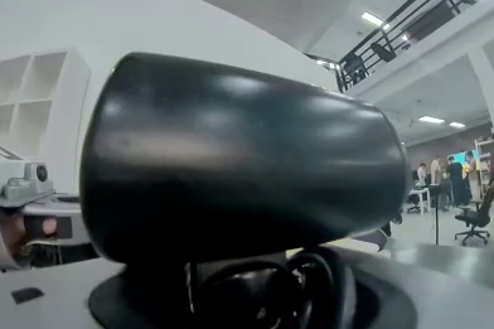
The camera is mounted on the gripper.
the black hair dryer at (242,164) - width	0.07 m.
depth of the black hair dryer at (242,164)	0.06 m.
